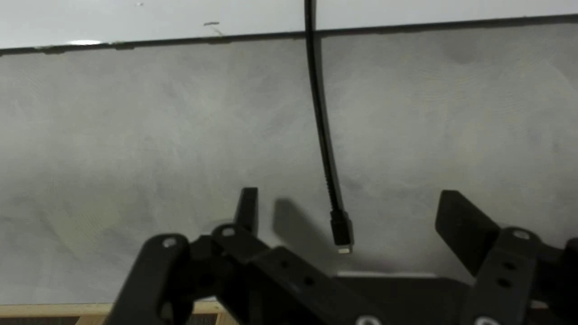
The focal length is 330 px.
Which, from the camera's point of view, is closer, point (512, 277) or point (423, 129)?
point (512, 277)

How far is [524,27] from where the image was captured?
0.550 feet

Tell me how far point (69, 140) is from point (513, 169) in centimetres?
24.1

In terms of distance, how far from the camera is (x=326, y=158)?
0.18m

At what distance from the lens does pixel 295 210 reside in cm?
18.6

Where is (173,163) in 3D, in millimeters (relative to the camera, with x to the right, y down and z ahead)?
(-64, -1, 182)

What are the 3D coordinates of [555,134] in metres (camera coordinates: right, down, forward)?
(0.142, -0.016, 0.177)

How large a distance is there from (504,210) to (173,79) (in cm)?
19.4

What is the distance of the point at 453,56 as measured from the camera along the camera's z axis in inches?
6.72

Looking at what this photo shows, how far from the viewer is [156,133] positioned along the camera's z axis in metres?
0.18

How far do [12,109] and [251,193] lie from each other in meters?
0.14

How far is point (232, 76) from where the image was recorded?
173 mm

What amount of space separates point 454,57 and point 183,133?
14.8cm

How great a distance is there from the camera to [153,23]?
166 millimetres

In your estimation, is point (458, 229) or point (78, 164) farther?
point (78, 164)

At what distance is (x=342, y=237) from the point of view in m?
0.18

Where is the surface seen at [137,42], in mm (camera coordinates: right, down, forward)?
(-78, -62, 170)

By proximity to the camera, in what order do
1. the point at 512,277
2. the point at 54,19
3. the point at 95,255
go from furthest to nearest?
1. the point at 95,255
2. the point at 54,19
3. the point at 512,277

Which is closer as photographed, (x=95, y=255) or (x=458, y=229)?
(x=458, y=229)

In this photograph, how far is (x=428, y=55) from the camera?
17.1 centimetres

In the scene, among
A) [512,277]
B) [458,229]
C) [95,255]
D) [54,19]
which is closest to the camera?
[512,277]

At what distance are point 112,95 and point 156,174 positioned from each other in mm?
48

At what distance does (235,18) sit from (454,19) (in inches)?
4.27
